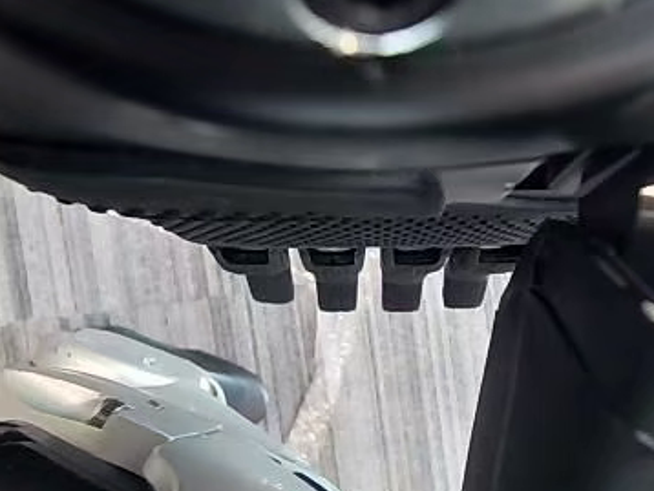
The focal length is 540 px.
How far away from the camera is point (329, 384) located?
55.7cm

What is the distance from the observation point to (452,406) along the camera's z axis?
56.3cm

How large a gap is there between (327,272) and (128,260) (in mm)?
462

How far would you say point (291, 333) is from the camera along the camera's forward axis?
55.8 centimetres

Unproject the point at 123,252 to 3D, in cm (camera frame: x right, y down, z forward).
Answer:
(-19.9, 1.0, 55.5)

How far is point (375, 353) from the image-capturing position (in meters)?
0.56

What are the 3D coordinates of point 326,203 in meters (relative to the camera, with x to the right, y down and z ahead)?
(0.000, -0.005, 0.065)

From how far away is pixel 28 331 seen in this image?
21.41 inches

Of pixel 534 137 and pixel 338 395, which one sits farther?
pixel 338 395

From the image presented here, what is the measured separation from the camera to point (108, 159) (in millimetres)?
60

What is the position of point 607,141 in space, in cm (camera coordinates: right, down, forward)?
(2.4, -0.9, 4.7)

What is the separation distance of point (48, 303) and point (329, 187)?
0.56 m

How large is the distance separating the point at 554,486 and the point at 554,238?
2.5 centimetres

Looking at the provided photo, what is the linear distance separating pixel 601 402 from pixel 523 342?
1.3 cm

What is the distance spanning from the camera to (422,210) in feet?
0.22

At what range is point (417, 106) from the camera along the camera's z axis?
48 millimetres

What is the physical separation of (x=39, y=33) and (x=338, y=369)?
533mm

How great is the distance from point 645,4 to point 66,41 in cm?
4.3

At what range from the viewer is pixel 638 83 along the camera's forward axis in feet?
0.14
